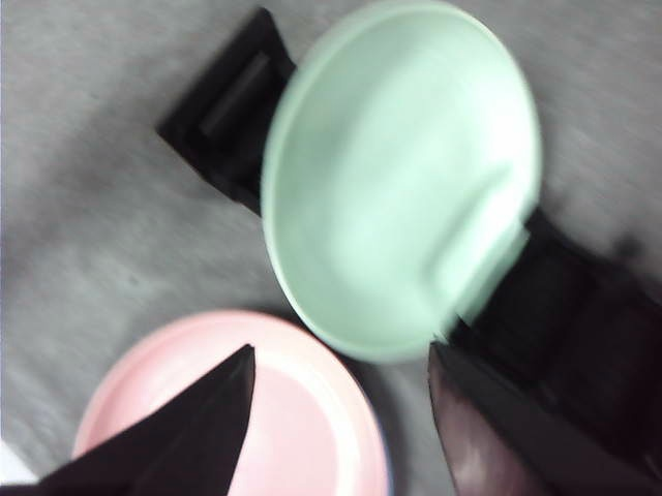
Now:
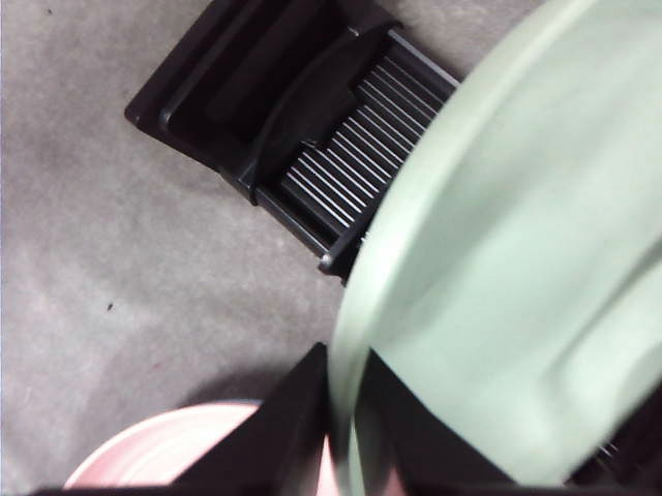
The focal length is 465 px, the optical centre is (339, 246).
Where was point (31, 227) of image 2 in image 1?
[77, 233]
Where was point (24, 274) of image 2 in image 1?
[69, 265]
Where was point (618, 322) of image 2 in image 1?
[461, 242]
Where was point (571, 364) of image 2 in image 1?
[435, 268]
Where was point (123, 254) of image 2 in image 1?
[143, 244]
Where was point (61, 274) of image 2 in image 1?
[98, 262]
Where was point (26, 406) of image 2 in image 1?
[65, 360]
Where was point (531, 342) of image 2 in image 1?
[404, 249]
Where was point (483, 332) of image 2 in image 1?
[368, 231]
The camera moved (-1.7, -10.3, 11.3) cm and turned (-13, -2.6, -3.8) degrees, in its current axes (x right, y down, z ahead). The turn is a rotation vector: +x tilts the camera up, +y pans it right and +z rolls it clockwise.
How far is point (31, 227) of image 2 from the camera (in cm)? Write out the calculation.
Same point in image 1: (77, 233)
Lens distortion: small
Without the rotation = (77, 233) rotated by (13, 2.6, 3.8) degrees = (100, 109)
Disparity in y = 109 - 227 = -118 px
Pixels from centre = 109 - 246 = -137 px
Depth = (focal length × move down - pixels from centre × move ahead) / disparity = (465 × (-10.3) - (-137) × 11.3) / (-118) = (-4789.5 - (-1548.1)) / (-118) = -3241.4 / (-118) = 27.5 cm
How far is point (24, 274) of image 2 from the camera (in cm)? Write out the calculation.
Same point in image 1: (69, 265)
Lens distortion: small
Without the rotation = (69, 265) rotated by (13, 2.6, 3.8) degrees = (94, 142)
Disparity in y = 142 - 274 = -132 px
Pixels from centre = 142 - 246 = -104 px
Depth = (focal length × move down - pixels from centre × move ahead) / disparity = (465 × (-10.3) - (-104) × 11.3) / (-132) = (-4789.5 - (-1175.2)) / (-132) = -3614.3 / (-132) = 27.4 cm
